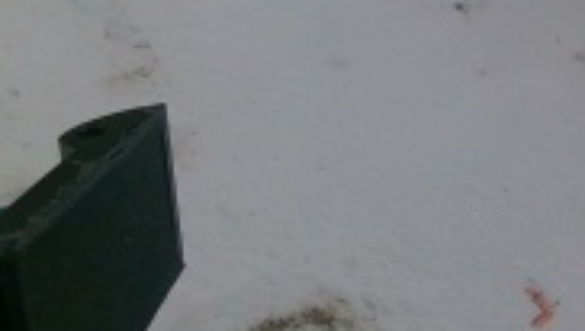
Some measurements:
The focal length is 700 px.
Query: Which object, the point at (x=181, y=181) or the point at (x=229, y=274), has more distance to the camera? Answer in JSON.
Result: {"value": "point at (x=181, y=181)"}
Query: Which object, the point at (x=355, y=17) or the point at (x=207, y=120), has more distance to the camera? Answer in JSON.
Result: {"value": "point at (x=355, y=17)"}
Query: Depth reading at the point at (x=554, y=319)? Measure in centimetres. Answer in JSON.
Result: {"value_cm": 15.0}
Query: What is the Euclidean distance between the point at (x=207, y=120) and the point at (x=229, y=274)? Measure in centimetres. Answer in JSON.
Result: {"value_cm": 5.9}
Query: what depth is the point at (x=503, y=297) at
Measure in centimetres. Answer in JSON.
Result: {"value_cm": 15.6}
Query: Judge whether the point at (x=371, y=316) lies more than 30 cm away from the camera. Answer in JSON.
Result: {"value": false}
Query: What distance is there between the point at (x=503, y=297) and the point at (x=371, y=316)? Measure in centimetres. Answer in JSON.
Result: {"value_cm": 3.1}
